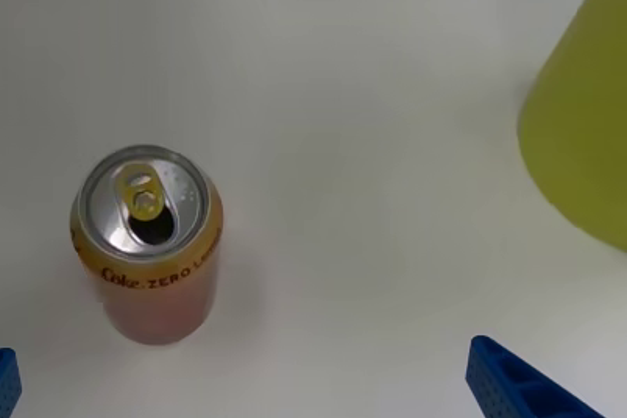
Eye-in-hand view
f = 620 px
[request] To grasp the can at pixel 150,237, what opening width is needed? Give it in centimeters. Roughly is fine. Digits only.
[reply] 6
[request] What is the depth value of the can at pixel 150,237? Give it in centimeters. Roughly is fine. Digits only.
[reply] 25
